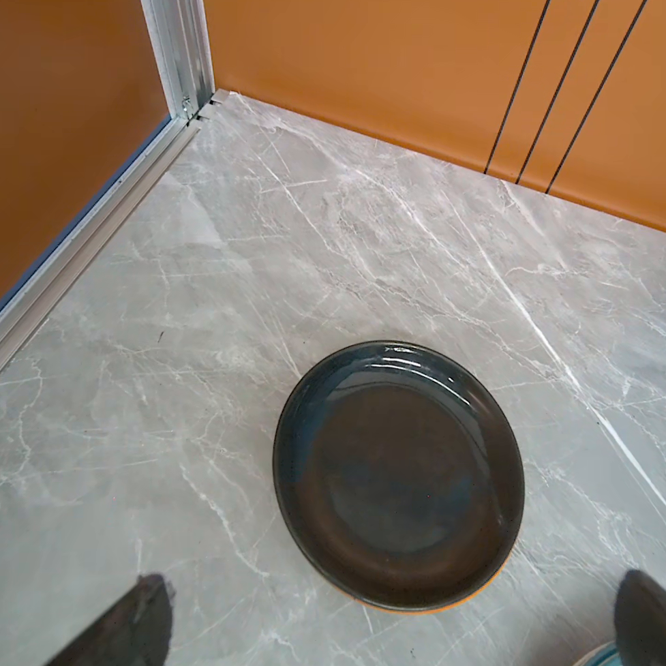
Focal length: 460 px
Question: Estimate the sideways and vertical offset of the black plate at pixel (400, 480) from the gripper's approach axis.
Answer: 0.2 inches right; 4.2 inches down

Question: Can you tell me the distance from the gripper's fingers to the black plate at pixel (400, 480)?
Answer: approximately 7.2 inches

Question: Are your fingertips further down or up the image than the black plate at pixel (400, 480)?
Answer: down

